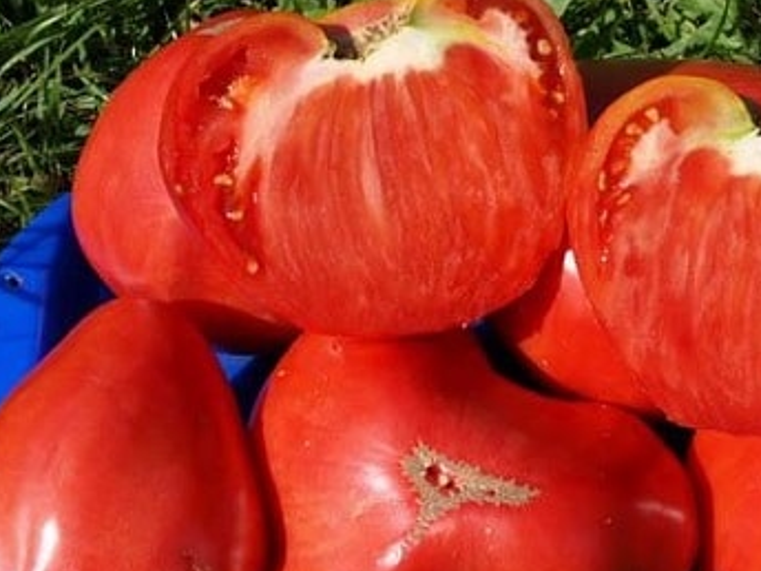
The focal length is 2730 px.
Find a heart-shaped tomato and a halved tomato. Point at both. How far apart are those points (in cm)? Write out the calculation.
Heart-shaped tomato: at (454, 518), depth: about 66.0 cm
Halved tomato: at (383, 153), depth: about 65.3 cm
Difference in the image plane: about 8.9 cm
Depth difference = 66.0 - 65.3 = 0.7 cm
Distance = sqrt(difference in the image plane^2 + depth difference^2) = sqrt(8.9^2 + 0.7^2) = 8.9 cm
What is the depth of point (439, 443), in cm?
66.6
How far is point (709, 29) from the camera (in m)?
0.900
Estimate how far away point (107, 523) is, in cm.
66.1
